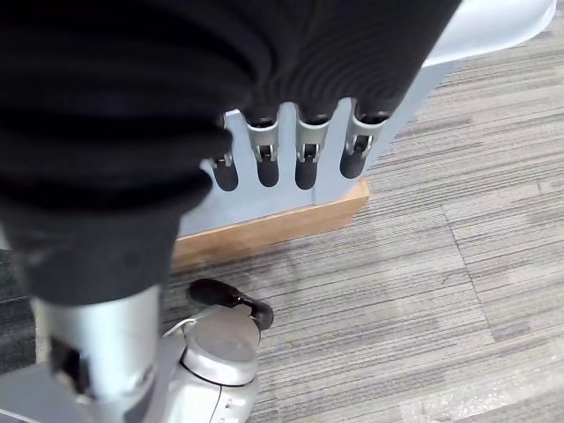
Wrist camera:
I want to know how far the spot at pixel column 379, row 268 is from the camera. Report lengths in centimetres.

62.5 cm

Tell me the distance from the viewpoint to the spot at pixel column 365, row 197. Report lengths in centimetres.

47.5 cm

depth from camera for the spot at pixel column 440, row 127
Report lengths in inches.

27.3 in

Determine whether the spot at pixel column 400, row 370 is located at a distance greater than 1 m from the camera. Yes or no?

no

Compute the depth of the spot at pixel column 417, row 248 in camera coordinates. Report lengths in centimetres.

63.3 cm

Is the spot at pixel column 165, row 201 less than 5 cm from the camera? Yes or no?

no

